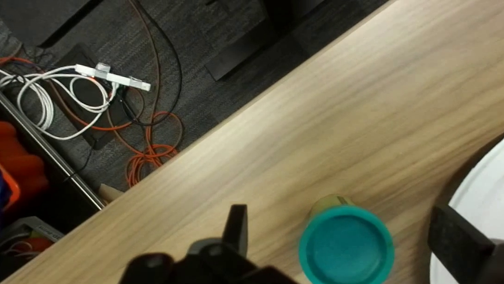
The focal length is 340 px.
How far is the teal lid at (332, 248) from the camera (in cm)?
17.9
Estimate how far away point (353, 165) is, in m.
0.228
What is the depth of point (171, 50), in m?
1.274
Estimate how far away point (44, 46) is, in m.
0.331
